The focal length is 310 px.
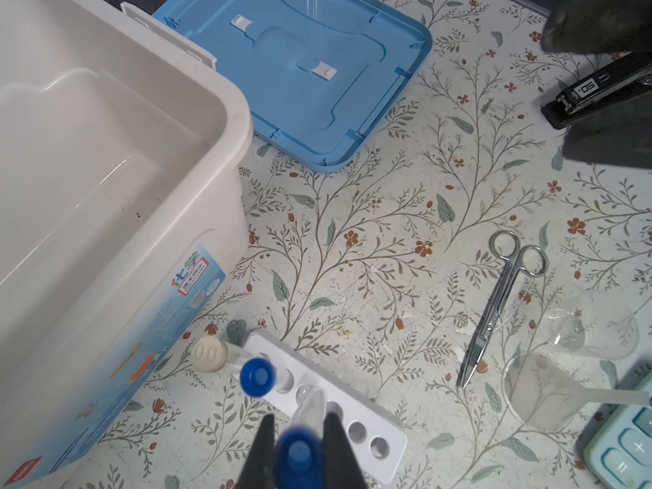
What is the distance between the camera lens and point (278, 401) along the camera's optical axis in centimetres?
23.6

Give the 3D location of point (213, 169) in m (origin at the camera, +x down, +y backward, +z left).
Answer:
(-0.036, -0.158, 0.059)

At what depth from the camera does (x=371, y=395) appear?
28.6 centimetres

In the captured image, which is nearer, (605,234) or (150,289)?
(150,289)

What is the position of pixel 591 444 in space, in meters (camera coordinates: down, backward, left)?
(0.156, -0.277, -0.219)

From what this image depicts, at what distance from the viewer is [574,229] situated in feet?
1.160

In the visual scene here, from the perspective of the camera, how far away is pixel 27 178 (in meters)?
0.269

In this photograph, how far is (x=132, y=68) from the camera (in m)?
0.213

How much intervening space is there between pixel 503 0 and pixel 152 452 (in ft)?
2.174

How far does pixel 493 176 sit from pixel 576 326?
0.161 m

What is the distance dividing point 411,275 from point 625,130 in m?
0.241

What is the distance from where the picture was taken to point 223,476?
256 millimetres

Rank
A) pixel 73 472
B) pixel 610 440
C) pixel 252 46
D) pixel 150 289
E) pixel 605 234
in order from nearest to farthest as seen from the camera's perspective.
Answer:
pixel 150 289, pixel 73 472, pixel 610 440, pixel 605 234, pixel 252 46

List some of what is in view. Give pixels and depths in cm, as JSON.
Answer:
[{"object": "scissors", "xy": [499, 303], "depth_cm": 31.9}]

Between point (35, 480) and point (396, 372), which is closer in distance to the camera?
point (35, 480)

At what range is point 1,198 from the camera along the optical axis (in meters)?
0.258

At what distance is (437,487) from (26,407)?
293 mm

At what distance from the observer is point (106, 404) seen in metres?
0.216
